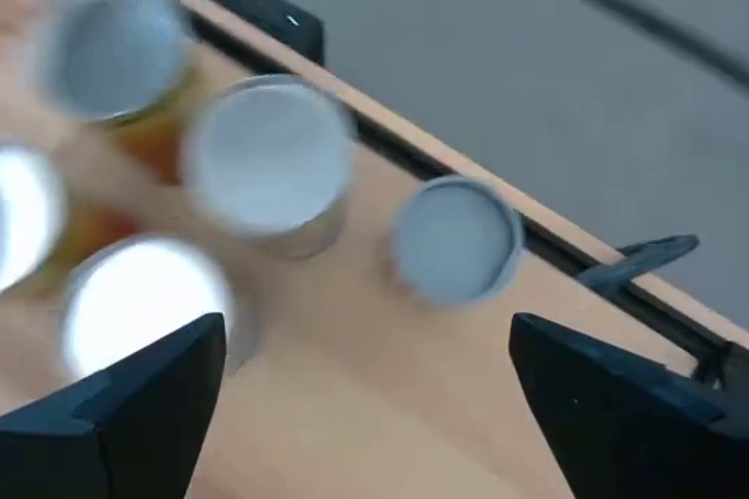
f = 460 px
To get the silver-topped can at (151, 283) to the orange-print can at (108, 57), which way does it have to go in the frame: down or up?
Up

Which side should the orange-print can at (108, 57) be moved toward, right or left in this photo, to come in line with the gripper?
Right

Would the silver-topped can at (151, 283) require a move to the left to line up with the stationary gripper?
No

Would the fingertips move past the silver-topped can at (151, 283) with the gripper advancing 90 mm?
Yes

